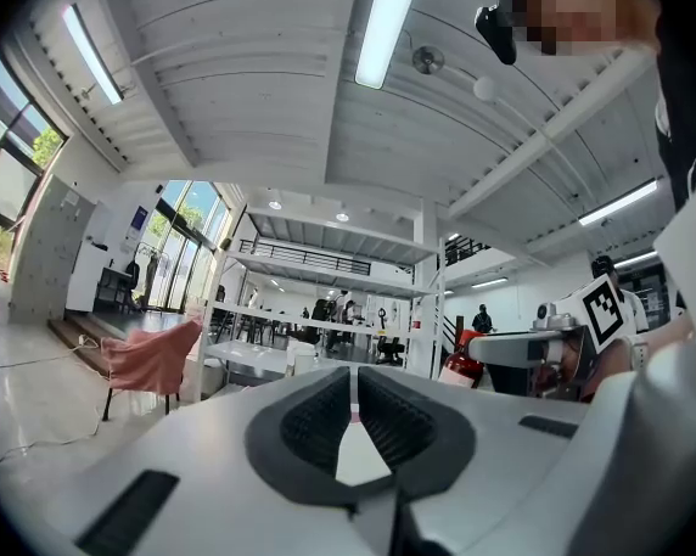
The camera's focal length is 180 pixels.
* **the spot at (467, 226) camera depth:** 2.57 m
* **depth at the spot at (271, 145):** 1.89 m
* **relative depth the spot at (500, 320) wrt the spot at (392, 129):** 2.50 m
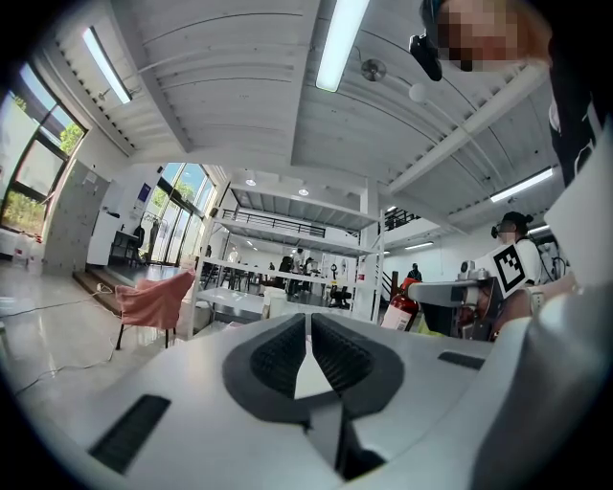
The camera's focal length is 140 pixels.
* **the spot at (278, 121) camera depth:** 1.60 m
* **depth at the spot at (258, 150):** 2.18 m
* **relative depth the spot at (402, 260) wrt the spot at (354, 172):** 2.81 m
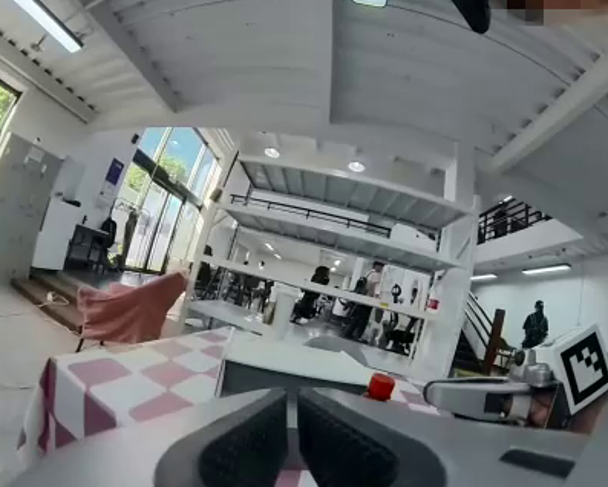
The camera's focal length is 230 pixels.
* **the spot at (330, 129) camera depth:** 2.43 m
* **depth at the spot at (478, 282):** 5.63 m
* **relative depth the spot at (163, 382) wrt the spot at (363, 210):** -2.00 m
